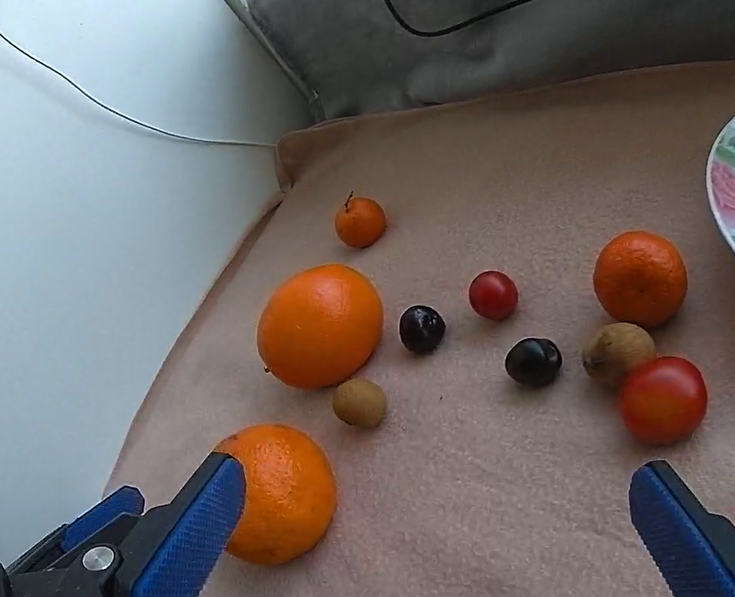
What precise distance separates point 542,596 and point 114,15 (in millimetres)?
527

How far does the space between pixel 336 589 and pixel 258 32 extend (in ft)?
1.649

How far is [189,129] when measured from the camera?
0.419 meters

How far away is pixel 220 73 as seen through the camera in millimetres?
433

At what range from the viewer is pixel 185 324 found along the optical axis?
0.435 meters

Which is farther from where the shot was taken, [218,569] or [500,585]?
[218,569]

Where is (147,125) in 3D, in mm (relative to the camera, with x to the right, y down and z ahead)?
(-208, -161, 386)

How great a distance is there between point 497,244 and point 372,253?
0.326 feet

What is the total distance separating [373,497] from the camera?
0.681 ft

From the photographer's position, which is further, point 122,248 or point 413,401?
point 122,248

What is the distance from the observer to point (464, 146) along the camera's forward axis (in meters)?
0.352

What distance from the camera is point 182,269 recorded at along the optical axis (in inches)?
16.96

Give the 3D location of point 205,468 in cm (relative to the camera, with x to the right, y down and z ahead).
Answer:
(-3.9, 3.9, 10.1)

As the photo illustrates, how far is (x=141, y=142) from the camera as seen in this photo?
38.6cm

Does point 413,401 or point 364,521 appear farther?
point 413,401

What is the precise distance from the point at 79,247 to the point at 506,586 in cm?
39.6

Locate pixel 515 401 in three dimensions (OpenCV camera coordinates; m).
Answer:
(0.064, 0.045, 0.196)

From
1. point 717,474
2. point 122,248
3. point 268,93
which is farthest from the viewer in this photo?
point 268,93

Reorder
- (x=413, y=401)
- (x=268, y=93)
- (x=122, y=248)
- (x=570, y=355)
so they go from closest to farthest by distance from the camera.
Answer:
(x=570, y=355) → (x=413, y=401) → (x=122, y=248) → (x=268, y=93)

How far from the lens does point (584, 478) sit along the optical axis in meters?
0.154

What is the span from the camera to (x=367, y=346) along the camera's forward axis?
260 mm

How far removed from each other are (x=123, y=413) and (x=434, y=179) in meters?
0.343

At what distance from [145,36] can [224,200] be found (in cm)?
19.3
